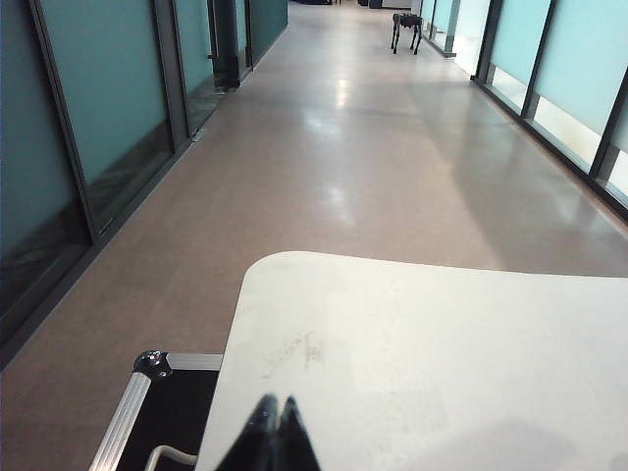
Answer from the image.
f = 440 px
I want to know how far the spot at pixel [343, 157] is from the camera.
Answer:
Looks like 245.5 centimeters.
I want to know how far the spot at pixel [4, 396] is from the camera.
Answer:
Looks like 105.3 centimeters.
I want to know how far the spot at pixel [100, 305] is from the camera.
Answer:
Looks like 134.6 centimeters.
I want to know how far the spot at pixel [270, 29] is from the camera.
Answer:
Looks like 453.9 centimeters.
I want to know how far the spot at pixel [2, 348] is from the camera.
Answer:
Looks like 113.4 centimeters.
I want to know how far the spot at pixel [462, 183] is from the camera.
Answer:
Looks like 224.2 centimeters.
